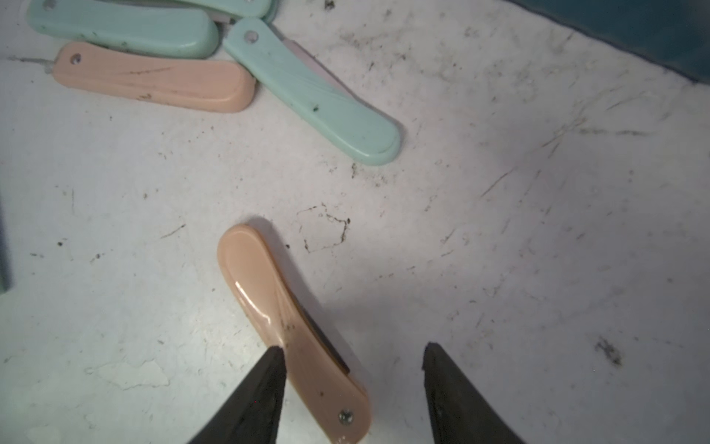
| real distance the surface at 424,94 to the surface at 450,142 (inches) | 1.0 |
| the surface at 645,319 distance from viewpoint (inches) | 4.3 |
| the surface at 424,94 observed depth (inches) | 4.9 |
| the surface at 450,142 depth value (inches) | 4.7 |
